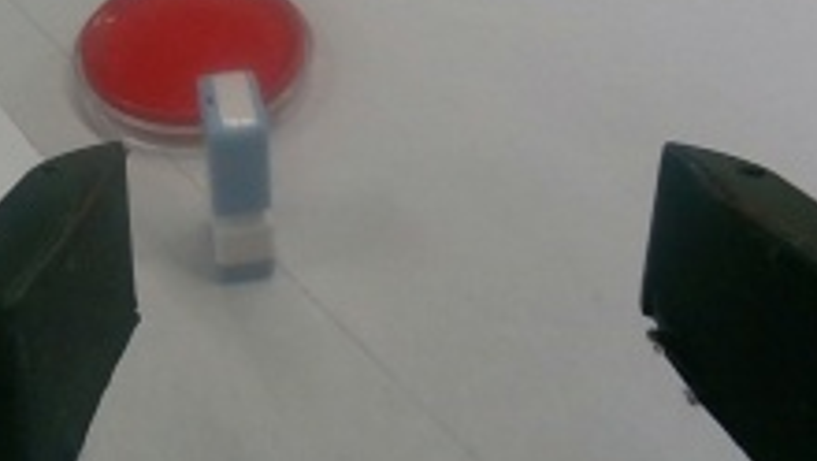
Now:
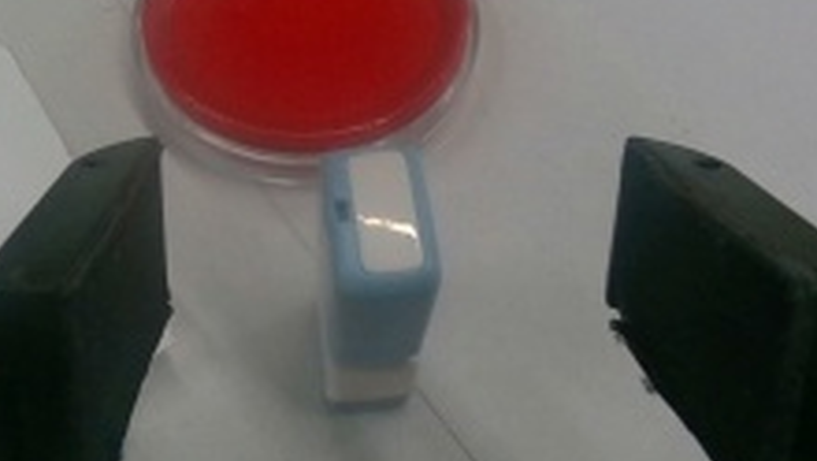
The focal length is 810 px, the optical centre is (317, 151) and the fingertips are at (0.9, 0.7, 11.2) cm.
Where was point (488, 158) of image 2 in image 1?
[325, 129]
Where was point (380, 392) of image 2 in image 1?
[250, 255]
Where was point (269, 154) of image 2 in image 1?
[175, 128]
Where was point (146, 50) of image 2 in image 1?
[86, 77]
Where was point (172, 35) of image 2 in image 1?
[105, 63]
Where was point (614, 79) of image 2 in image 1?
[417, 82]
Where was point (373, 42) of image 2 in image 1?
[241, 59]
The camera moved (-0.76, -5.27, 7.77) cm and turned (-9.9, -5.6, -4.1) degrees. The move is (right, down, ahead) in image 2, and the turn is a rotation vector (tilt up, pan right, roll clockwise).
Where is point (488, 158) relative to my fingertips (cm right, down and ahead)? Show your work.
Match in image 1: (325, 129)
Lens distortion: small
Corrected for the turn = (325, 129) rotated by (9.9, 5.6, 4.1) degrees = (412, -10)
Parallax in y = -10 - 158 = -168 px
Pixels from centre = -10 - 151 = -161 px
Depth = (focal length * move down - pixels from centre * move ahead) / parallax = (810 * (-5.27) - (-161) * 7.77) / (-168) = (-4268.7 - (-1250.97)) / (-168) = -3017.73 / (-168) = 18.0 cm
Right of the camera = (x - centre x) * depth / focal length = (488 - 317) * 18.0 / 810 = 3.8 cm
Down from the camera = (y - centre y) * depth / focal length = (158 - 151) * 18.0 / 810 = 0.2 cm
From the fingertips = (right, down, depth) - fingertips = (3.8, 0.2, 18.0) - (0.9, 0.7, 11.2) = (2.9, -0.5, 6.8) cm
If I closed now, would that point be between the fingertips? no
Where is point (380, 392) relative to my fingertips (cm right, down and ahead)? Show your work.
Match in image 1: (250, 255)
Lens distortion: small
Corrected for the turn = (250, 255) rotated by (9.9, 5.6, 4.1) degrees = (327, 112)
Parallax in y = 112 - 392 = -280 px
Pixels from centre = 112 - 151 = -39 px
Depth = (focal length * move down - pixels from centre * move ahead) / parallax = (810 * (-5.27) - (-39) * 7.77) / (-280) = (-4268.7 - (-303.03)) / (-280) = -3965.67 / (-280) = 14.2 cm
Right of the camera = (x - centre x) * depth / focal length = (380 - 317) * 14.2 / 810 = 1.1 cm
Down from the camera = (y - centre y) * depth / focal length = (392 - 151) * 14.2 / 810 = 4.2 cm
From the fingertips = (right, down, depth) - fingertips = (1.1, 4.2, 14.2) - (0.9, 0.7, 11.2) = (0.2, 3.5, 3.0) cm
If I closed now, would that point be between the fingertips? no
